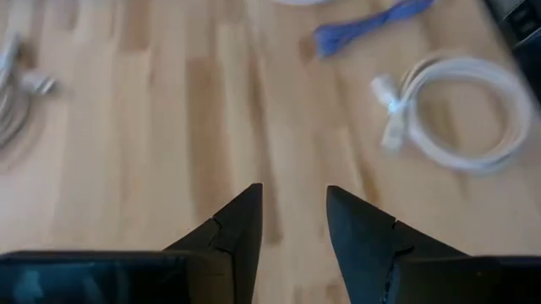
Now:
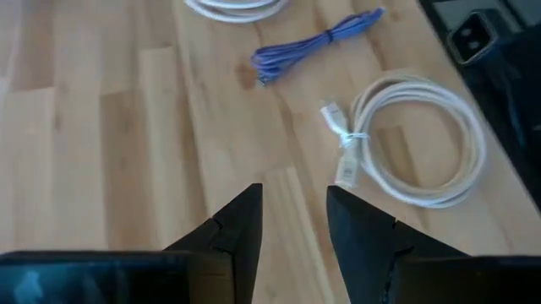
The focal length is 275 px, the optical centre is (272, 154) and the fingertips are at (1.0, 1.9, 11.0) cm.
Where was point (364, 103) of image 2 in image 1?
[413, 76]
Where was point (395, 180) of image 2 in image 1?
[437, 145]
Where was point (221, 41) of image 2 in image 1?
[285, 20]
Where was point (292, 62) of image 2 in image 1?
[350, 37]
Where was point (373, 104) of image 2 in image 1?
[421, 77]
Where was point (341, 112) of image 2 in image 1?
[391, 83]
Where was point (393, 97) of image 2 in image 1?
[441, 73]
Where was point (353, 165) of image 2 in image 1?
[400, 129]
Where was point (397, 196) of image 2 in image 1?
[438, 160]
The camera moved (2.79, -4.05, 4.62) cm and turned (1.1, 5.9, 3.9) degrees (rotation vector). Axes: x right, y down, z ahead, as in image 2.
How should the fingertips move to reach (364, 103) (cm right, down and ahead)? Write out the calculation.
Match in image 1: (413, 76)
Lens distortion: small
Without the rotation = (413, 76) rotated by (-1.1, -5.9, -3.9) degrees = (373, 77)
Parallax in y = 77 − 103 = -26 px
Pixels from centre = 77 − 154 = -77 px
Depth = (focal length × move down − pixels from centre × move ahead) ÷ parallax = (275 × (-4.05) − (-77) × 4.62) ÷ (-26) = (-1113.75 − (-355.74)) ÷ (-26) = -758.01 ÷ (-26) = 29.2 cm
Right of the camera = (x − centre x) × depth ÷ focal length = (364 − 272) × 29.2 ÷ 275 = 9.8 cm
Down from the camera = (y − centre y) × depth ÷ focal length = (103 − 154) × 29.2 ÷ 275 = -5.4 cm
From the fingertips = (right, down, depth) − fingertips = (9.8, -5.4, 29.2) − (1.0, 1.9, 11.0) = (8.8, -7.3, 18.2) cm
Would closing now pinch that exact spot? no
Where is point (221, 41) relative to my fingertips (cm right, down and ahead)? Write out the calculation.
Match in image 1: (285, 20)
Lens distortion: small
Without the rotation = (285, 20) rotated by (-1.1, -5.9, -3.9) degrees = (248, 27)
Parallax in x = 248 − 221 = 27 px
Pixels from centre = 248 − 272 = -24 px
Depth = (focal length × move right − pixels from centre × move ahead) ÷ parallax = (275 × 2.79 − (-24) × 4.62) ÷ 27 = (767.25 − (-110.88)) ÷ 27 = 878.13 ÷ 27 = 32.5 cm
Right of the camera = (x − centre x) × depth ÷ focal length = (221 − 272) × 32.5 ÷ 275 = -6.0 cm
Down from the camera = (y − centre y) × depth ÷ focal length = (41 − 154) × 32.5 ÷ 275 = -13.4 cm
From the fingertips = (right, down, depth) − fingertips = (-6.0, -13.4, 32.5) − (1.0, 1.9, 11.0) = (-7.0, -15.3, 21.5) cm
Would closing now pinch that exact spot? no
